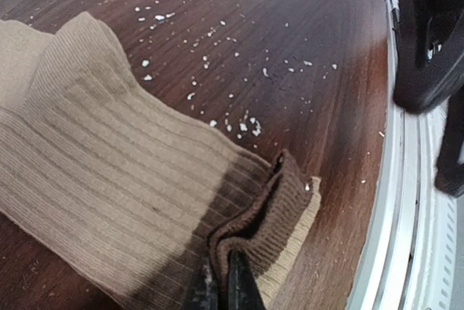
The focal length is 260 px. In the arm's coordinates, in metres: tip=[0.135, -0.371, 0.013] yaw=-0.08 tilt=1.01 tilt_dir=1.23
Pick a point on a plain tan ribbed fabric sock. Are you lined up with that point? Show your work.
Plain tan ribbed fabric sock: pixel (121, 182)
Spot straight below the gripper: (223, 264)
Error right in the image ≈ -0.041 m
Error up in the image ≈ 0.029 m
Image right, in the arm's axes = (cos(yaw), sin(yaw)) = (cos(-0.08), sin(-0.08)) = (0.997, -0.080)
Image up, in the arm's axes = (-sin(yaw), cos(yaw)) = (0.080, 0.997)
Move = error right · image right + error up · image up = -0.041 · (0.997, -0.080) + 0.029 · (0.080, 0.997) = (-0.039, 0.032) m
Goal = tip + move = (0.135, -0.371) + (-0.039, 0.032) = (0.096, -0.339) m
Distance to move = √((-0.039)² + 0.032²) = 0.050 m
Lined up (within 0.02 m)? 0.050 ≥ 0.02, so no
